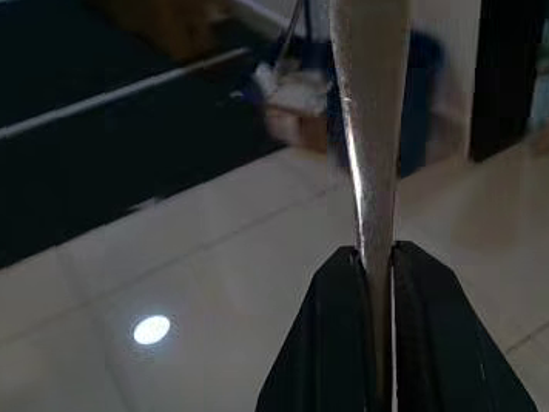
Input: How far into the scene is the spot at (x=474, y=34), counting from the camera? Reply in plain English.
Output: The depth of the spot at (x=474, y=34) is 124.1 centimetres.
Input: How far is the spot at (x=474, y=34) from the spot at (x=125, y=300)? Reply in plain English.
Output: Between the spot at (x=474, y=34) and the spot at (x=125, y=300), the distance is 84.5 centimetres.
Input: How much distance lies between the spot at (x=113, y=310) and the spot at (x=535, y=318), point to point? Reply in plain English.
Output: A straight line from the spot at (x=113, y=310) to the spot at (x=535, y=318) would be 73.6 centimetres long.
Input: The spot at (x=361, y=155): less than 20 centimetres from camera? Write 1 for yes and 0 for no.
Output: 1
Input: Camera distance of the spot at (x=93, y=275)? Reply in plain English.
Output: Along the camera's viewing axis, the spot at (x=93, y=275) is 125.8 centimetres out.
